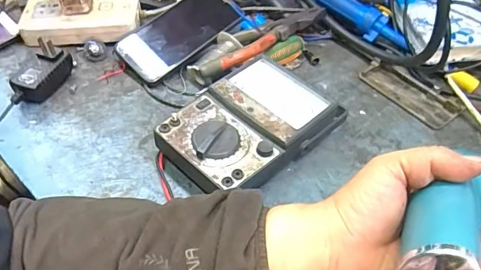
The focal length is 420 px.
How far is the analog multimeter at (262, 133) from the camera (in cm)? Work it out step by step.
Opposite edges: (185, 176), (308, 86)
True span ≈ 16.1 cm
Apparent span = √((308 - 185)² + (176 - 86)²) = 152 px
Distance = focal length · true span / apparent span = 420 · 16.1 / 152 = 44.5 cm
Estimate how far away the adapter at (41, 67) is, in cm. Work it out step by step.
Opposite edges: (59, 48), (16, 102)
True span ≈ 8.0 cm
Apparent span = √((59 - 16)² + (102 - 48)²) = 69 px
Distance = focal length · true span / apparent span = 420 · 8.0 / 69 = 48.7 cm
